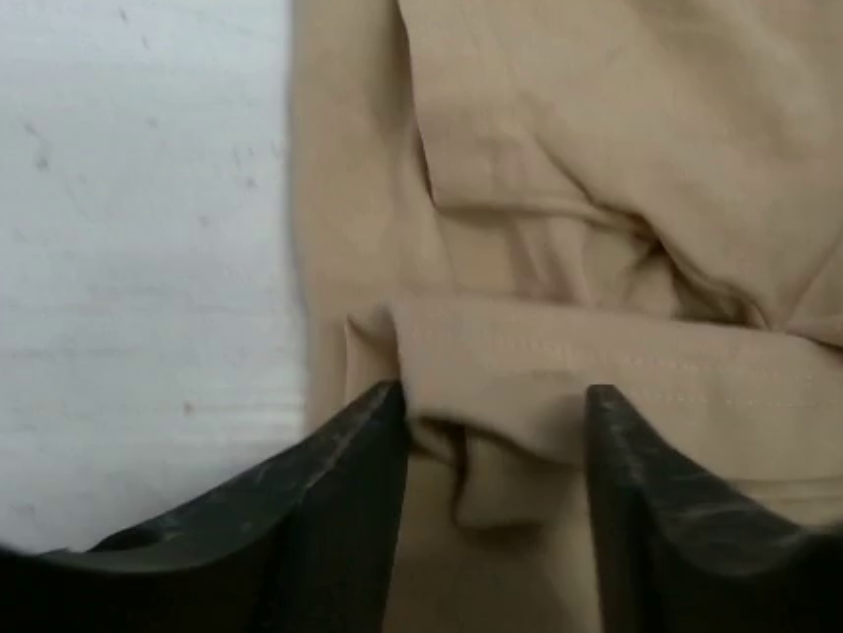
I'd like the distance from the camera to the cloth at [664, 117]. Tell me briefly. Its depth is about 7.5 in.
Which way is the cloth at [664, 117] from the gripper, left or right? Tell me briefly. I'm going with right.
